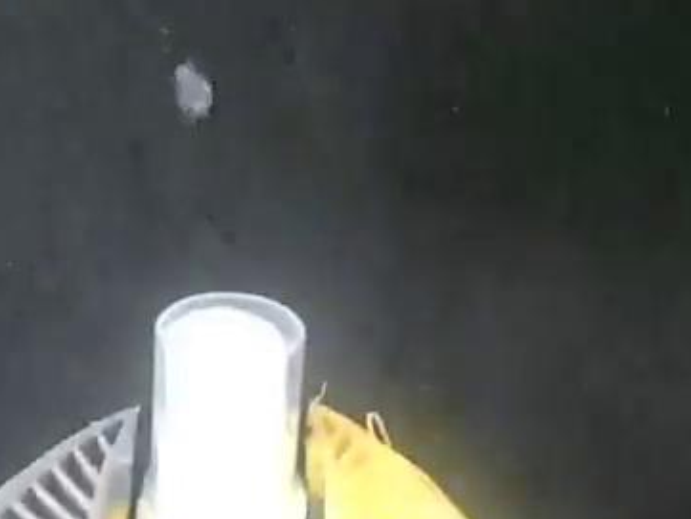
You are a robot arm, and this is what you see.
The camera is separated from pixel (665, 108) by 18.3 cm.
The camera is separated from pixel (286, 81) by 19.4 cm.
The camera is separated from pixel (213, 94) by 19.7 cm.
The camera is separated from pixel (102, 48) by 20.1 cm.
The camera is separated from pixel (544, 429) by 19.1 cm.
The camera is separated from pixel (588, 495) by 19.1 cm.
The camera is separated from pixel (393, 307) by 19.4 cm.
